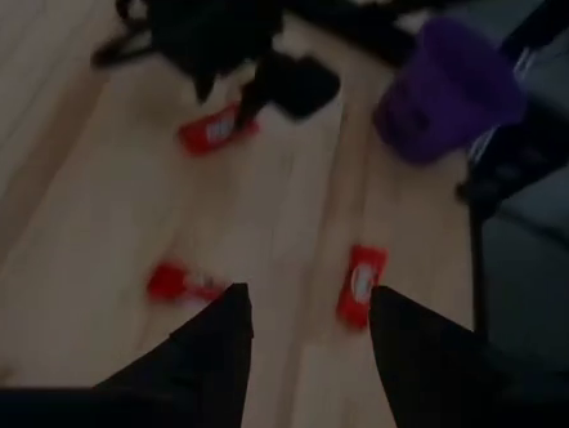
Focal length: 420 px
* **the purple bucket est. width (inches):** 4.7
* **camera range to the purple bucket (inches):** 17.0
